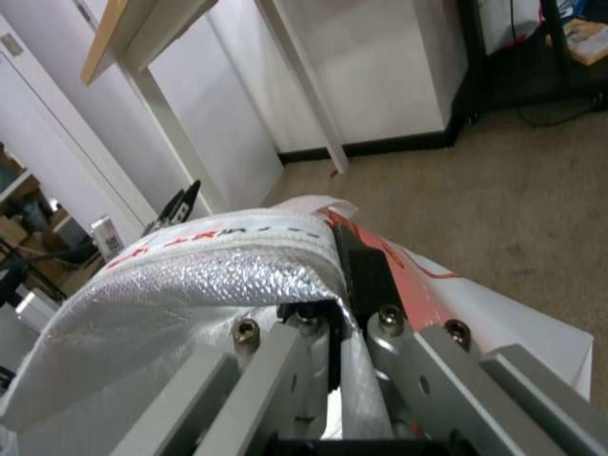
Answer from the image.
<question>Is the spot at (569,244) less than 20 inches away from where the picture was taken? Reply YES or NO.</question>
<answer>NO</answer>
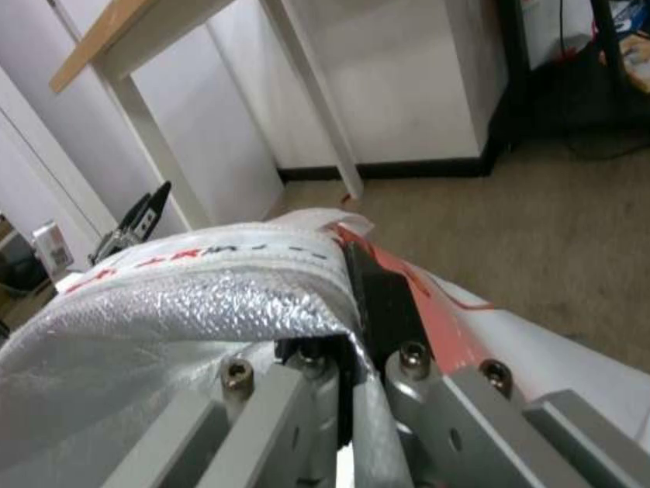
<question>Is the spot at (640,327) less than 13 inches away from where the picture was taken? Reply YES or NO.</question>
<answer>NO</answer>
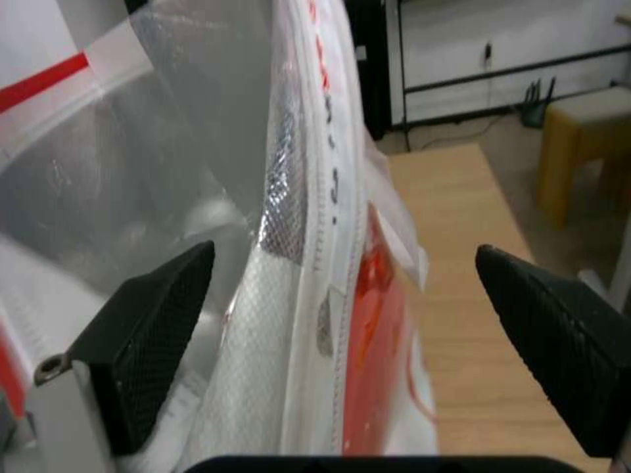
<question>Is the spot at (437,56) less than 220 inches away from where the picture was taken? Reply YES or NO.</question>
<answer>YES</answer>
